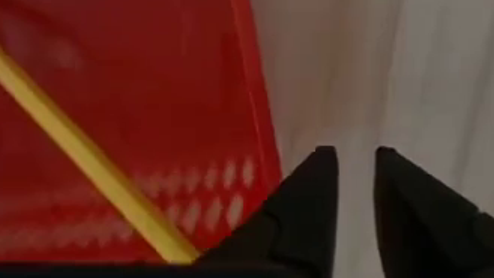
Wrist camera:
Q1. Going sideways, which direction moves the gripper toward the red bin @ (45, 41): right or left?
A1. left

Q2. Picture the camera frozen in place: which way must the yellow pencil @ (45, 116) move to reach the horizontal centre of the image?
A2. right

